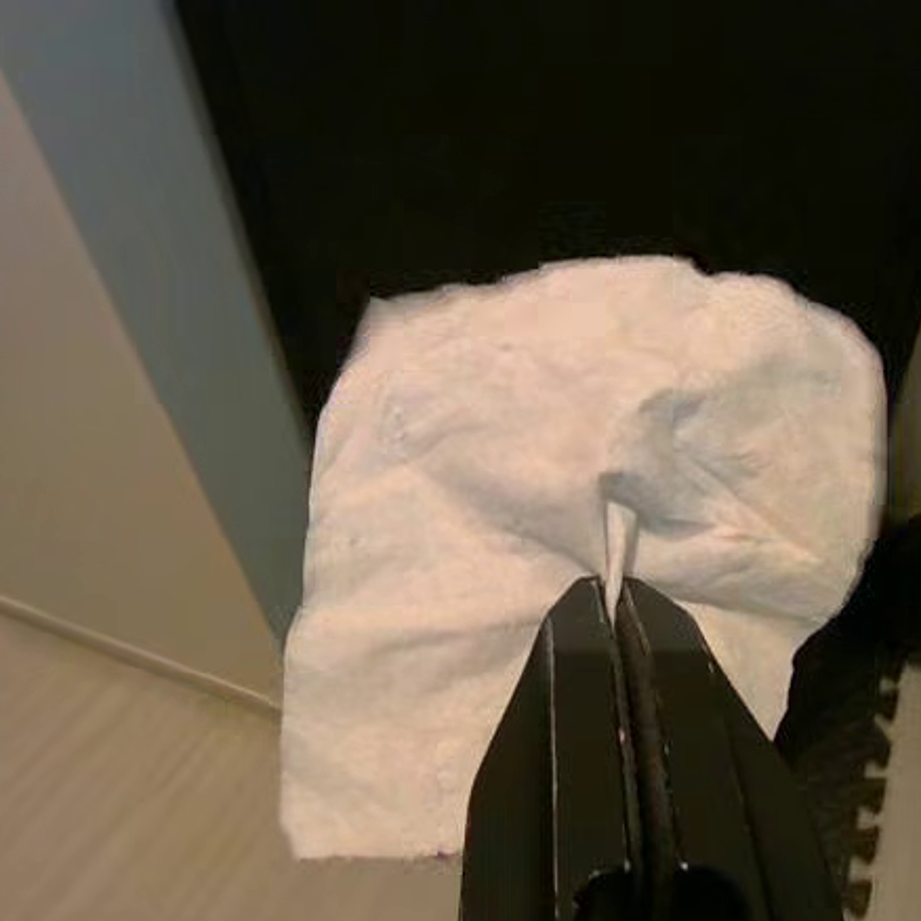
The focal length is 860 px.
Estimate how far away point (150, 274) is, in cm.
60.8
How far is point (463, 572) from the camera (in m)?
0.123
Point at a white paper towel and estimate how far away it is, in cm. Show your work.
Location: (564, 421)
Opposite edges: (305, 557), (861, 557)
Apparent span = 861 - 305 = 556 px
Physical span: about 8.6 cm
Distance = focal length * physical span / apparent span = 860 * 8.6 / 556 = 13.3 cm
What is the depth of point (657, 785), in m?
0.075
